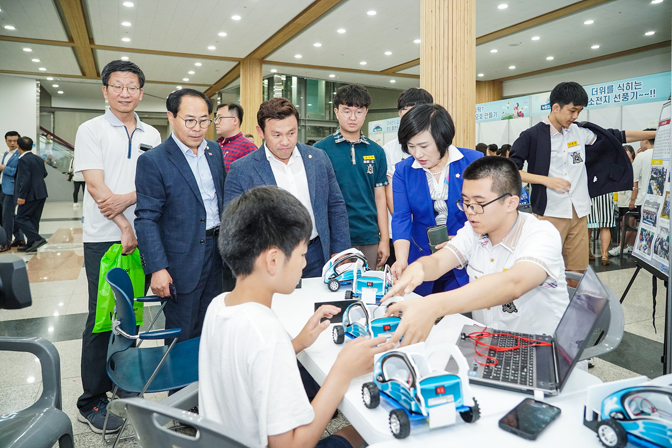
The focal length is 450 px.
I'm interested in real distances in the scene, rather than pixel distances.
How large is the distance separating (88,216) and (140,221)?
43 cm

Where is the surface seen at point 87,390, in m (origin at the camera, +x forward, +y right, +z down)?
(2.32, -1.27, 0.85)

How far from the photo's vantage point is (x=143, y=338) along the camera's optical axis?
174 cm

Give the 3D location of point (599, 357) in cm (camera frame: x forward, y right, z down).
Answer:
(307, 179, 91)

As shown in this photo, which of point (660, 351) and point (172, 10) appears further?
point (172, 10)

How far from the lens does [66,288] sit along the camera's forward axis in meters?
4.95

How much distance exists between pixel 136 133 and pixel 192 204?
60 cm

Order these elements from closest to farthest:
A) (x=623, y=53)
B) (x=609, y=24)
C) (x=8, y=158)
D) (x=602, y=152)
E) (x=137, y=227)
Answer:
1. (x=137, y=227)
2. (x=602, y=152)
3. (x=8, y=158)
4. (x=609, y=24)
5. (x=623, y=53)

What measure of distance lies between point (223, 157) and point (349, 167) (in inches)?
31.2

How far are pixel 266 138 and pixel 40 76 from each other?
15.4 meters

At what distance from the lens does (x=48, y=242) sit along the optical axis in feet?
25.5

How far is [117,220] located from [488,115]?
10.5 metres

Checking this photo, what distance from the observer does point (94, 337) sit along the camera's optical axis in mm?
2285

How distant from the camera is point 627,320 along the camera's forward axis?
378 centimetres

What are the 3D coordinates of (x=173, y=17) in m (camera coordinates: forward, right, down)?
(8.63, -3.09, -3.94)

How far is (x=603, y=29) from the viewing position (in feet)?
30.2

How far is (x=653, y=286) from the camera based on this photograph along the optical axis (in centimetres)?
276

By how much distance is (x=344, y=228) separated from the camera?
257cm

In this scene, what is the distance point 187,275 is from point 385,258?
1269 mm

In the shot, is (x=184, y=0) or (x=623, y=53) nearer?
(x=184, y=0)

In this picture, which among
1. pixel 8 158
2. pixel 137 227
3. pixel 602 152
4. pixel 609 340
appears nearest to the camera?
pixel 609 340

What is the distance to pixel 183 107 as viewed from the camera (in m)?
2.21

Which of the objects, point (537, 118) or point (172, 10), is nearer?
point (172, 10)
